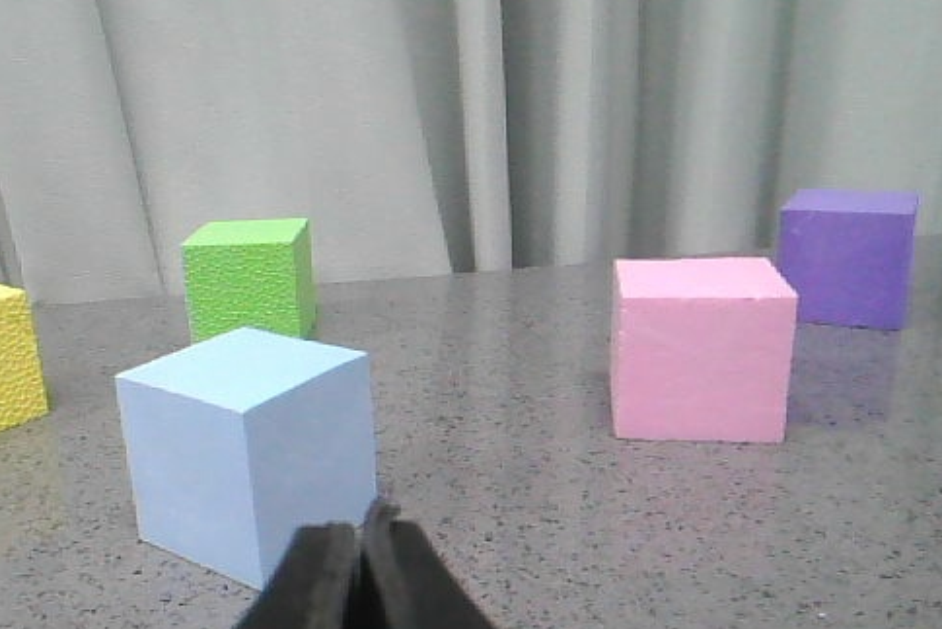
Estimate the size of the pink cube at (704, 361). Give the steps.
Real size ≈ 7.5 cm
Edges: (704, 259), (704, 439)
Size in the image = 439 - 259 = 180 px
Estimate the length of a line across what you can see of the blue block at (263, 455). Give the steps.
Real size ≈ 8.2 cm
Edges: (130, 477), (372, 438)
Size in the image = √((372 - 130)² + (477 - 438)²) = 245 px
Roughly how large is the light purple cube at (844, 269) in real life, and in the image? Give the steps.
Real size ≈ 7.1 cm
Edges: (840, 323), (850, 191)
Size in the image = √((850 - 840)² + (323 - 191)²) = 132 px
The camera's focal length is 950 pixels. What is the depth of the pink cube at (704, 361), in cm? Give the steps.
Distance = focal length × real size / size in the image = 950 × 7.5 / 180 = 39.6 cm
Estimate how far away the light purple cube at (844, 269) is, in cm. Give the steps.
Distance = focal length × real size / size in the image = 950 × 7.1 / 132 = 51.1 cm
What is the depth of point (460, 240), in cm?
66.2
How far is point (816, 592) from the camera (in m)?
0.279
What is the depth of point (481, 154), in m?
0.633
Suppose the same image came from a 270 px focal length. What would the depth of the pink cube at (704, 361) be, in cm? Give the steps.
Distance = focal length × real size / size in the image = 270 × 7.5 / 180 = 11.2 cm
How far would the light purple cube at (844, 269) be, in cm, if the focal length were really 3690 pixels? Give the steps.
Distance = focal length × real size / size in the image = 3690 × 7.1 / 132 = 198.5 cm
